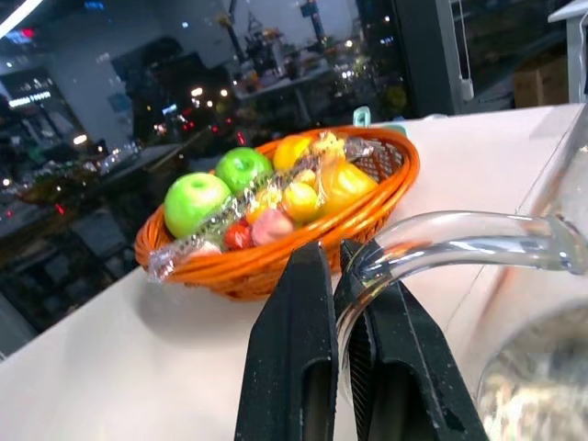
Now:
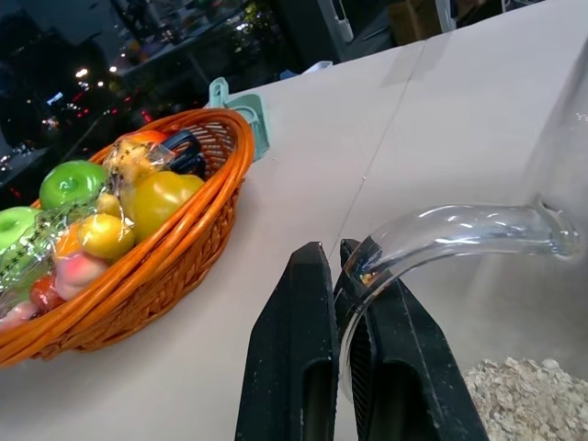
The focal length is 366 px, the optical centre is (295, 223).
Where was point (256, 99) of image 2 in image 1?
[399, 130]
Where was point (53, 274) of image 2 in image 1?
[246, 225]
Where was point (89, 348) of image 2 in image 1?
[243, 297]
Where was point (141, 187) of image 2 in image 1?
[333, 171]
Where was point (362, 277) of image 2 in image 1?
on the gripper
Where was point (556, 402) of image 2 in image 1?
out of view
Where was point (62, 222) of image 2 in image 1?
[253, 187]
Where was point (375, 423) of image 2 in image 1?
on the gripper
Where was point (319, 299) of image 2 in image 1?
on the gripper
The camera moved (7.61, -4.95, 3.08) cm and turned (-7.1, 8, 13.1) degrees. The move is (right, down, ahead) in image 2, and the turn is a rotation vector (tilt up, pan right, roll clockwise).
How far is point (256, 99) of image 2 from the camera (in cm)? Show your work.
Match in image 1: (399, 130)
Lens distortion: small
Without the rotation = (399, 130) rotated by (7.1, -8, -13.1) degrees = (320, 67)
Shift in x = 320 - 256 = 64 px
Pixels from centre = 320 - 295 = 25 px
Depth = (focal length * move right - pixels from centre * move ahead) / shift = (366 * 7.61 - 25 * 3.08) / 64 = (2785.26 - 77) / 64 = 2708.26 / 64 = 42.3 cm
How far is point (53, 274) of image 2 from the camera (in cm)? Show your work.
Match in image 1: (246, 225)
Lens distortion: small
Without the rotation = (246, 225) rotated by (7.1, -8, -13.1) degrees = (189, 197)
Shift in x = 189 - 53 = 136 px
Pixels from centre = 189 - 295 = -106 px
Depth = (focal length * move right - pixels from centre * move ahead) / shift = (366 * 7.61 - (-106) * 3.08) / 136 = (2785.26 - (-326.48)) / 136 = 3111.74 / 136 = 22.9 cm
